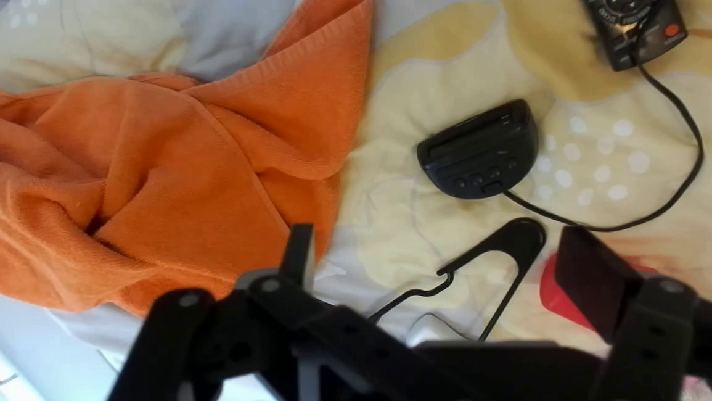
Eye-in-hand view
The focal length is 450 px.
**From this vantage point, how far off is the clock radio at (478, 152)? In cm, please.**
37.4 cm.

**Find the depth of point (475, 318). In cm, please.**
Maybe 51.0 cm.

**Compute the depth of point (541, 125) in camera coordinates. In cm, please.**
38.1 cm or so.

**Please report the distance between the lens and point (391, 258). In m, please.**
0.484 m, roughly.

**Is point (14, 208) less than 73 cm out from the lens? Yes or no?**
yes

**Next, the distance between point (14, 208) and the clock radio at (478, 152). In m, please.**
Just about 0.357 m.

